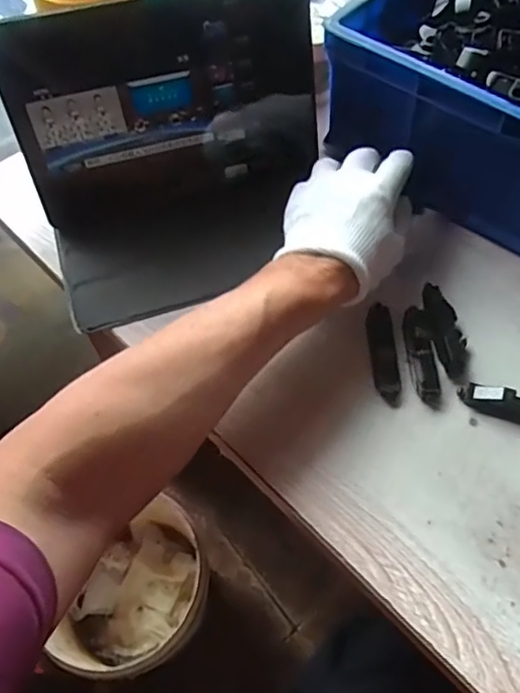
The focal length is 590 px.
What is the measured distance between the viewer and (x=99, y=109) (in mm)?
477

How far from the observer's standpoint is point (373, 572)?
1.238 feet

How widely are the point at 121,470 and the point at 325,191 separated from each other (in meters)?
0.27

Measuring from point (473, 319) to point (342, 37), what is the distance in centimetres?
25.4

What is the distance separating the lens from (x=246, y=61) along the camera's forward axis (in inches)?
19.19

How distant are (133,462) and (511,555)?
248mm

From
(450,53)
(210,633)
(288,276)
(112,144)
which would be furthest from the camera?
(210,633)

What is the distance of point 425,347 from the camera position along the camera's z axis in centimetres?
45.3

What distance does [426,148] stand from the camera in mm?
514

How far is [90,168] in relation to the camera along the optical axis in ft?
1.66

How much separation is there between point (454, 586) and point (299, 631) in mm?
757

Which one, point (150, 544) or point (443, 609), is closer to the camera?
point (443, 609)

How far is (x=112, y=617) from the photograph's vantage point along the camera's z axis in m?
1.01

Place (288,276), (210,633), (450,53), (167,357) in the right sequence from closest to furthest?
(167,357), (288,276), (450,53), (210,633)

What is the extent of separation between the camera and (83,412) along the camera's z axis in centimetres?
31.8

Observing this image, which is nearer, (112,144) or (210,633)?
(112,144)

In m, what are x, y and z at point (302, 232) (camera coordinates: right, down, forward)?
(0.033, -0.087, 0.448)

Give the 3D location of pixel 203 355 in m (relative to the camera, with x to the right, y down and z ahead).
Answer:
(-0.035, 0.005, 0.362)

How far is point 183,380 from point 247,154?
0.27 m

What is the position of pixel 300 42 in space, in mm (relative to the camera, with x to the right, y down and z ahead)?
(33, -252, 483)

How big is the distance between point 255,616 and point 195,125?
2.881 ft

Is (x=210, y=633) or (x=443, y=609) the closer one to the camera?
(x=443, y=609)

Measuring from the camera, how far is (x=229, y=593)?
1.08 meters
